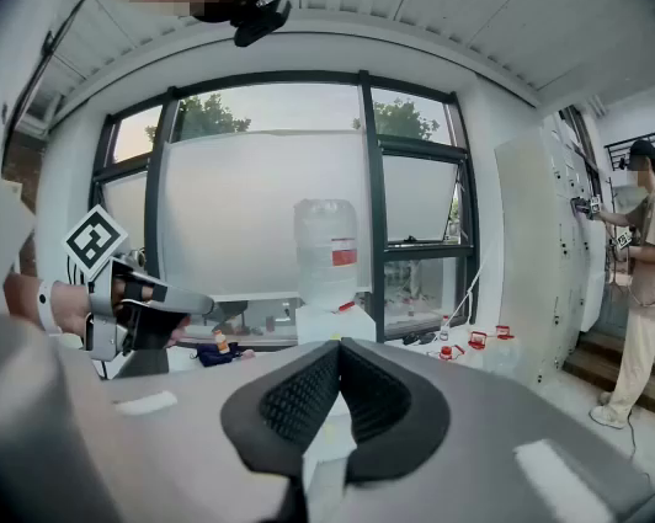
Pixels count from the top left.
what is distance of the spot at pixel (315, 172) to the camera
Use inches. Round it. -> 49 in
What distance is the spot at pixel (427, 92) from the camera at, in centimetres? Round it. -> 128 cm
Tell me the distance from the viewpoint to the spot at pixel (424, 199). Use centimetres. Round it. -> 140 cm
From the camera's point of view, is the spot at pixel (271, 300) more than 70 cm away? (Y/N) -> Y
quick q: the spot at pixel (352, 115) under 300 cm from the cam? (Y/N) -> Y
